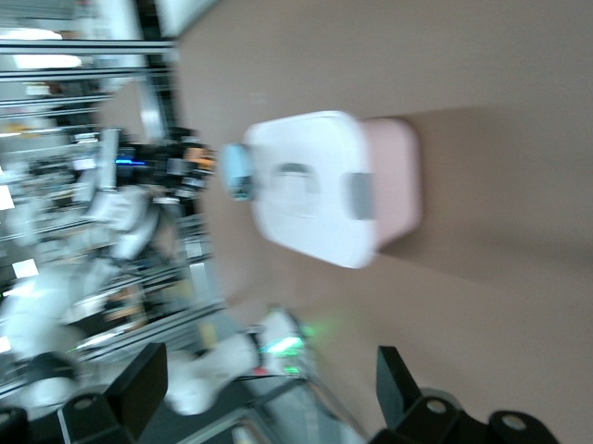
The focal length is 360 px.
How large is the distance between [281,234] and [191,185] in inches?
8.15

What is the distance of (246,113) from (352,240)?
2.181ft

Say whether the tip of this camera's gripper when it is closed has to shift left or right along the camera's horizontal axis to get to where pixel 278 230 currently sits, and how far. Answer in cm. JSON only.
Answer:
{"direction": "left", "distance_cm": 3.1}

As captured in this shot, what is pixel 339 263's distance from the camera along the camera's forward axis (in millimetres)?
583

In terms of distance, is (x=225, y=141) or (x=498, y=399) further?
(x=225, y=141)

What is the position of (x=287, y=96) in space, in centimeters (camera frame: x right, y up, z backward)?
(-2.6, 30.1, -84.9)

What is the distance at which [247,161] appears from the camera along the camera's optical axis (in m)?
0.795

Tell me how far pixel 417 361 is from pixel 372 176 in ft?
1.383

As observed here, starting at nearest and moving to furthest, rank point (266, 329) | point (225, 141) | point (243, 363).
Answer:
point (243, 363), point (266, 329), point (225, 141)

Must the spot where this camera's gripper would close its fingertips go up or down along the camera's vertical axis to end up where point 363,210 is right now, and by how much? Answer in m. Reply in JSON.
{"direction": "up", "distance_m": 0.078}

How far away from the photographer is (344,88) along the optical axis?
68.3 cm

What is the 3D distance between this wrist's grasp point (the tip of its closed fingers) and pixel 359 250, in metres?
0.381

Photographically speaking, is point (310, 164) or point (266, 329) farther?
point (266, 329)

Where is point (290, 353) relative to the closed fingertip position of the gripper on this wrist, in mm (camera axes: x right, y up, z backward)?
(-15, -334, -916)

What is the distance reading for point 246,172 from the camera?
797 mm

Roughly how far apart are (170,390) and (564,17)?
1.057 meters

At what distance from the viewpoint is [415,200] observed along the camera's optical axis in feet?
1.929

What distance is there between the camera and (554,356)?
18.78 inches

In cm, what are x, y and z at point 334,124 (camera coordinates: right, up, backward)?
(5.0, 13.9, -50.1)

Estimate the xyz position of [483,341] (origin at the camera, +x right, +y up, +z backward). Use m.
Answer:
(0.293, -0.189, -0.567)

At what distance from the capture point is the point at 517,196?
1.528 feet

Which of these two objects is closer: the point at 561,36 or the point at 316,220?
the point at 561,36

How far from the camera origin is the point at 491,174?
48.6 centimetres

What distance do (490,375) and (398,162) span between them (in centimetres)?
37.2

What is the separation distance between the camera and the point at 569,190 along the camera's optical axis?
41.5 centimetres

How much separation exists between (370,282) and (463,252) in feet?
0.821

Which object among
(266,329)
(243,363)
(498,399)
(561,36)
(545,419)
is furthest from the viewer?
(266,329)
